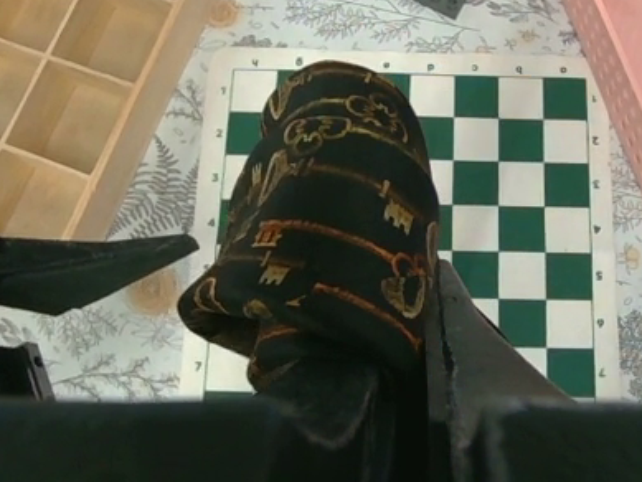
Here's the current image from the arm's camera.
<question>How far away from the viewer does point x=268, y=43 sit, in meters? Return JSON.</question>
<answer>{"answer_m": 0.607}</answer>
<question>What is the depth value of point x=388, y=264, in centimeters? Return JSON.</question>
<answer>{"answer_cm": 10.0}</answer>
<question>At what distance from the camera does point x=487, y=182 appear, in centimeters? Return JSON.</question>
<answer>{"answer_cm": 56.6}</answer>
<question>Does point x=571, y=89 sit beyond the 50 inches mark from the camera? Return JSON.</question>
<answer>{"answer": false}</answer>
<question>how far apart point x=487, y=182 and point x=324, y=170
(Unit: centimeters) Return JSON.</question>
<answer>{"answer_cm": 48.0}</answer>
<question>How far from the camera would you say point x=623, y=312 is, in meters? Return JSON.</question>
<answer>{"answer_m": 0.538}</answer>
